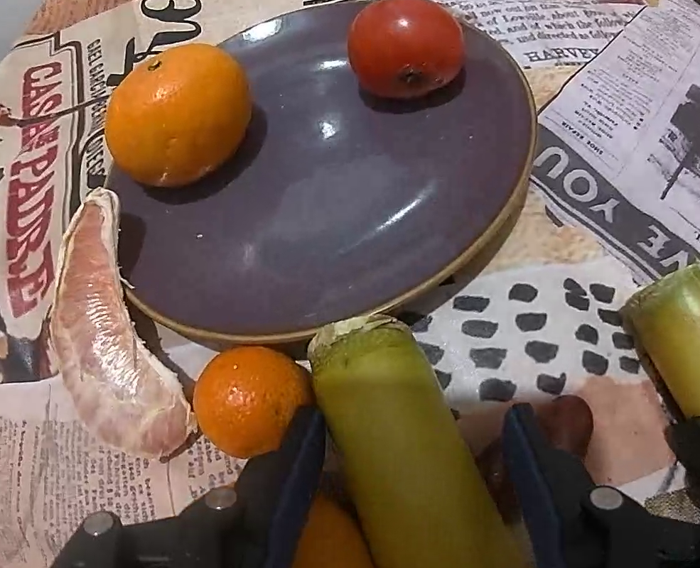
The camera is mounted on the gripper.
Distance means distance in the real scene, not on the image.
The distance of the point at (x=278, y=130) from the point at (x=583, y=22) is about 20 centimeters.
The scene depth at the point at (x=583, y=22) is 20 centimeters.
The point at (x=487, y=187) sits 14 centimeters from the camera.
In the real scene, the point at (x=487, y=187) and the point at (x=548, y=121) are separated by 7 centimeters, point to point.
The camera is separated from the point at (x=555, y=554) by 6 centimeters.
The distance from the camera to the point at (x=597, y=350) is 13 centimeters.
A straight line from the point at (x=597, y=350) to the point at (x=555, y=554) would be 9 centimeters long.
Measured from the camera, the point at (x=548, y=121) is 18 centimeters away.
